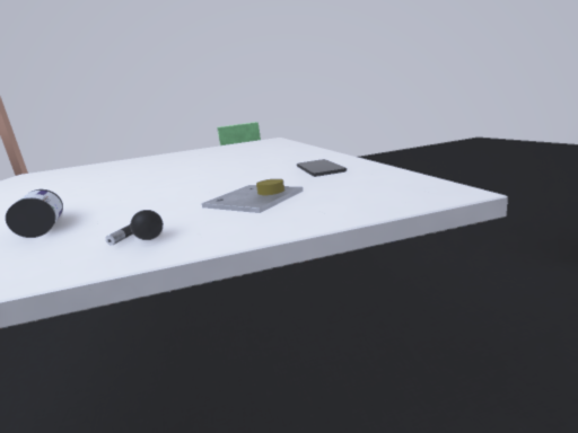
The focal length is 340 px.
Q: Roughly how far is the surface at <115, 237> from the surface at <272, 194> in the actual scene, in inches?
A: 9.4
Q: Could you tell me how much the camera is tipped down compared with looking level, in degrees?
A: 18
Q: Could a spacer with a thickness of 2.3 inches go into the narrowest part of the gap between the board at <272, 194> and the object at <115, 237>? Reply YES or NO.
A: YES.
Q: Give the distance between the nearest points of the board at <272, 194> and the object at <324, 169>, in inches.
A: 4.1
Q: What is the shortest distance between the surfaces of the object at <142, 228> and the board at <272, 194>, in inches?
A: 4.3
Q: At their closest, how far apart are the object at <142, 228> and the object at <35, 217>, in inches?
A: 6.8
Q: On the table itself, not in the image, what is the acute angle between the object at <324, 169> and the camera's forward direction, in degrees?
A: 10
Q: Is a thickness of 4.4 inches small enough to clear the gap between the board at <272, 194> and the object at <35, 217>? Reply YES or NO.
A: YES.
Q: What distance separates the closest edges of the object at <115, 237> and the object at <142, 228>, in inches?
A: 0.8
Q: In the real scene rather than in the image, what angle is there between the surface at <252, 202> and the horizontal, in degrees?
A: 2
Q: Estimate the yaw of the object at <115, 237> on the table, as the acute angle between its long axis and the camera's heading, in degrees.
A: 18
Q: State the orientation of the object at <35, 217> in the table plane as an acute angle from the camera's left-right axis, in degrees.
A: 65
